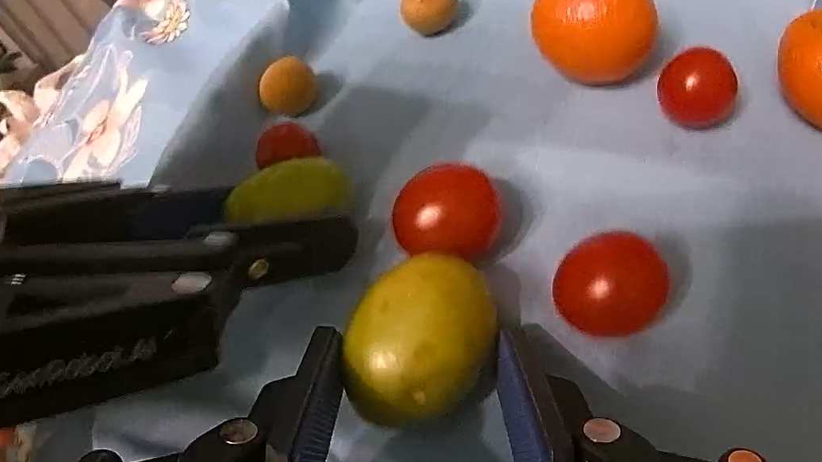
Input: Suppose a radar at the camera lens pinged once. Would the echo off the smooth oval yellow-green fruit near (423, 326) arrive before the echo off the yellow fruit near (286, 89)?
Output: Yes.
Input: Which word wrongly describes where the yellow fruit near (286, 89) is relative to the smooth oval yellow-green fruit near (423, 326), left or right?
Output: Right.
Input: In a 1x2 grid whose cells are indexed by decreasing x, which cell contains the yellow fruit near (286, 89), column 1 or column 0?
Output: Column 1.
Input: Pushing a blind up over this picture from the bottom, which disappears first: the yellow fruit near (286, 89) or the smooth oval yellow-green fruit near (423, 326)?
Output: The smooth oval yellow-green fruit.
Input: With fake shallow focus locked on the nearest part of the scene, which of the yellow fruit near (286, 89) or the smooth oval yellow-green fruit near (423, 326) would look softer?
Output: The yellow fruit.
